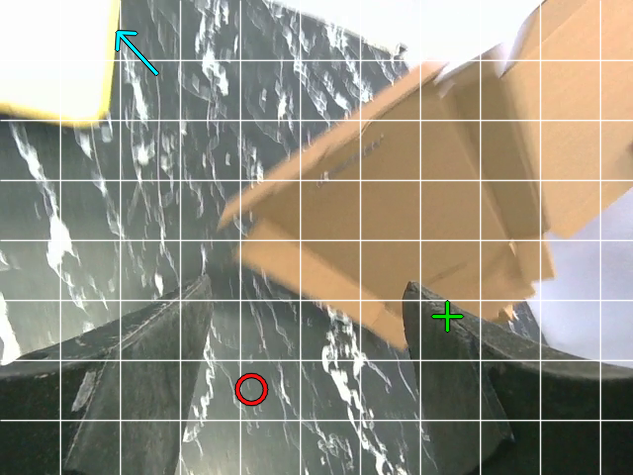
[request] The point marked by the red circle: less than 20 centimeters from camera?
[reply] No.
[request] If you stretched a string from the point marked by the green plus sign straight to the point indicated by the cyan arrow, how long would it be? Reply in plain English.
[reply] The straight-line distance between the point marked by the green plus sign and the point indicated by the cyan arrow is 39.1 centimeters.
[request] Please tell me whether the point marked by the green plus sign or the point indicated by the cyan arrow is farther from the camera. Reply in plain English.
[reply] Checking the point marked by the green plus sign against the point indicated by the cyan arrow, the farther from the camera turns out to be the point indicated by the cyan arrow.
